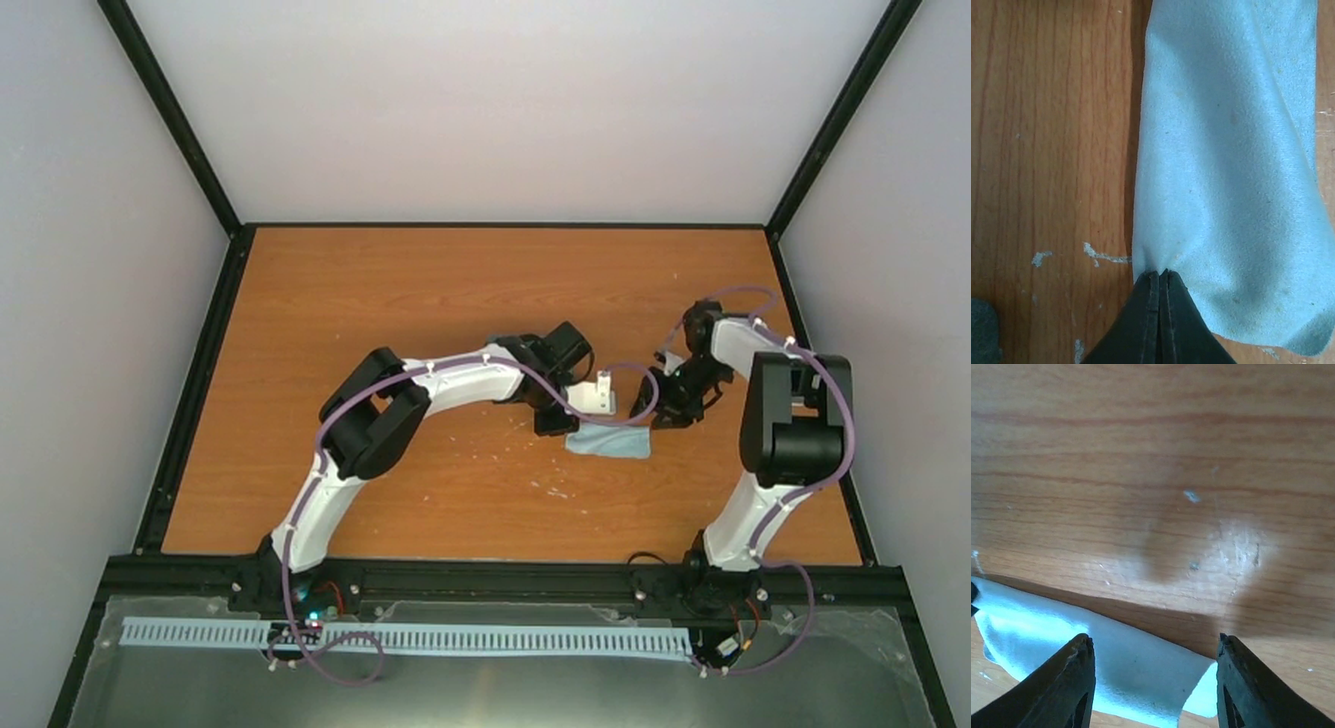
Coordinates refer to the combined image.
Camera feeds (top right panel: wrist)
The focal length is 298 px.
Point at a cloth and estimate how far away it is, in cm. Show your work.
Pixel: (1232, 168)
Endpoints: (1136, 177), (1317, 177)
Apparent size = 1317 − 1136 = 181 px
True size ≈ 5.6 cm
Depth = focal length × true size / apparent size = 298 × 5.6 / 181 = 9.2 cm
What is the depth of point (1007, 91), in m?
0.102
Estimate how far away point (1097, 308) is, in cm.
9.9
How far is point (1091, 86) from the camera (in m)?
0.102
